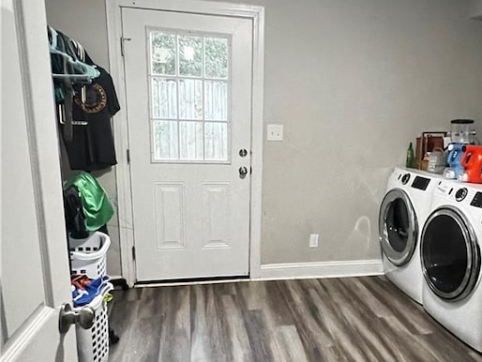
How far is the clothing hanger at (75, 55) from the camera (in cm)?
192.0
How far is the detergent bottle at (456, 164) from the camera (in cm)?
286.3
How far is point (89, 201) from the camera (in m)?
2.361
